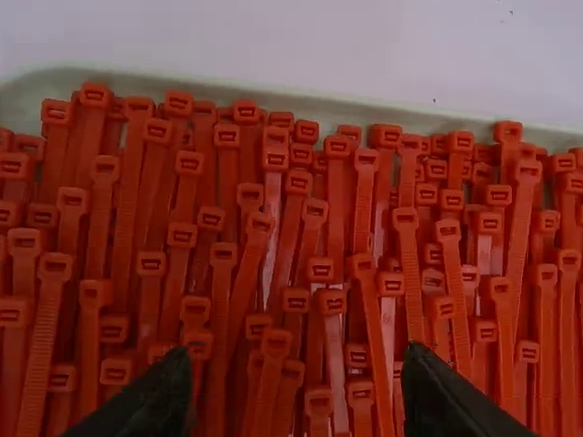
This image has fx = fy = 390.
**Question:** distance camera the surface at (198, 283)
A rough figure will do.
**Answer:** About 0.13 m.

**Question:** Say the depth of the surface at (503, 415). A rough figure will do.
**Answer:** About 0.06 m.

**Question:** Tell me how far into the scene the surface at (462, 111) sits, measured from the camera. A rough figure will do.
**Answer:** About 0.16 m.

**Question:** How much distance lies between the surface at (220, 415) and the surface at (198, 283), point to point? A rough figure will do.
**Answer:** About 0.04 m.

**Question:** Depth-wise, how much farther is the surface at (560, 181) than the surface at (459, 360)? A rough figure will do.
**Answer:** About 0.02 m.

